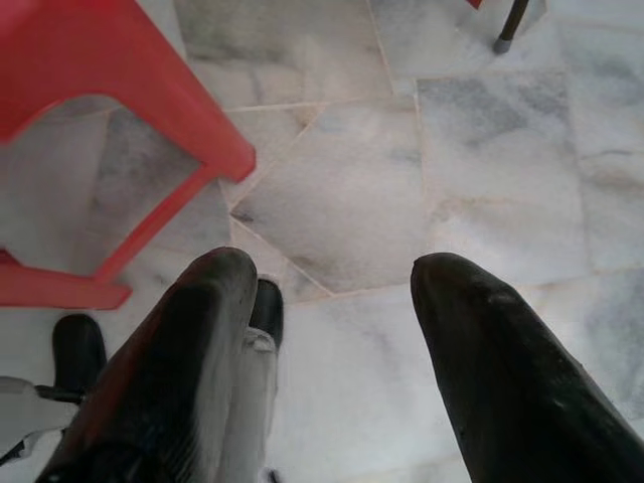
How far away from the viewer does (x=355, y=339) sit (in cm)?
65.1

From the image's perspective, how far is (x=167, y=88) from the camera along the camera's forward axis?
0.34 metres

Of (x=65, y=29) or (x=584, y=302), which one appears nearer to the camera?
(x=65, y=29)

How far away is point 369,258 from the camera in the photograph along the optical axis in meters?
0.66

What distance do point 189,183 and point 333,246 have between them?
0.25 m

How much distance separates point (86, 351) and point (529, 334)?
0.65m

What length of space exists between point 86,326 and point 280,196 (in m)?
0.35

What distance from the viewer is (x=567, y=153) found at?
0.69 m

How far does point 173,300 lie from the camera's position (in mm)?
70

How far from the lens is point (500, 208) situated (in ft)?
2.24

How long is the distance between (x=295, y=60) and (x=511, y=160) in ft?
1.33

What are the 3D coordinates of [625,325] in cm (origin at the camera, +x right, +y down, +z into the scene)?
(51.9, 14.6, 68.5)

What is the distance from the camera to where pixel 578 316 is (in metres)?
0.68

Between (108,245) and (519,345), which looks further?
(108,245)

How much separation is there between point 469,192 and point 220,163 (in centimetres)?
41.0

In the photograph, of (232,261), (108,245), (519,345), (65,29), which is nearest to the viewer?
(519,345)

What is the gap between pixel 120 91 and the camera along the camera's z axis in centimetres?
29.3

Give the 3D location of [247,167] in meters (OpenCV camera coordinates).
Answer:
(-0.115, -0.111, 0.626)

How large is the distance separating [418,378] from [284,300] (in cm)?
25.1

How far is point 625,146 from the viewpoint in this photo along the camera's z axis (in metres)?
0.70

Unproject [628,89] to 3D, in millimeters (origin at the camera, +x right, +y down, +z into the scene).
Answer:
(541, -265, 706)

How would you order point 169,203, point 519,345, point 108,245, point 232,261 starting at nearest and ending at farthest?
point 519,345, point 232,261, point 169,203, point 108,245

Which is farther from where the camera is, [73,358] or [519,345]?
[73,358]
